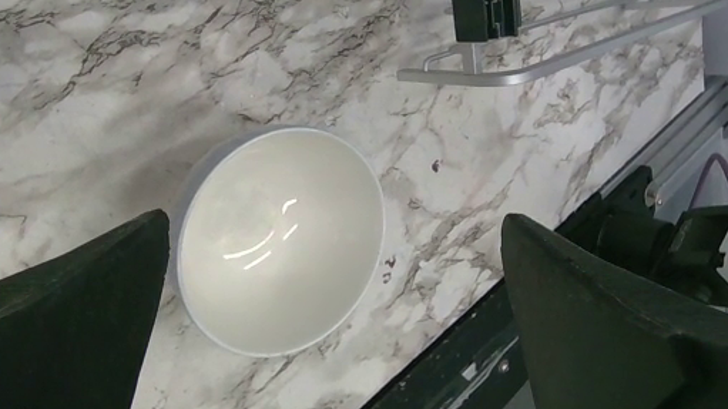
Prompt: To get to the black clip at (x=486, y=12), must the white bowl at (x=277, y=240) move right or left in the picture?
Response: right

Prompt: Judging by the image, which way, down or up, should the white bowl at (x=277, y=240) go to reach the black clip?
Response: up

